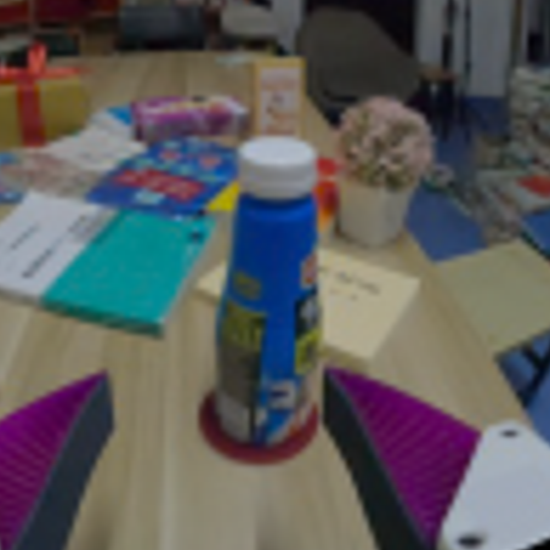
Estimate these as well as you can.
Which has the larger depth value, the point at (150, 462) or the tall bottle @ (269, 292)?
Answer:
point at (150, 462)
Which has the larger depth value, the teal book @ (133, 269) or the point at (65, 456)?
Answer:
teal book @ (133, 269)
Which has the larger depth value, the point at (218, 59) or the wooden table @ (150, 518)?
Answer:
point at (218, 59)
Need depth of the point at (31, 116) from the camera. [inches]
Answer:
29.4
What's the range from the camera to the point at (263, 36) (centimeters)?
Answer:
242.7
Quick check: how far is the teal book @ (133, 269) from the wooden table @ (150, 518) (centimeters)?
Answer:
27.4
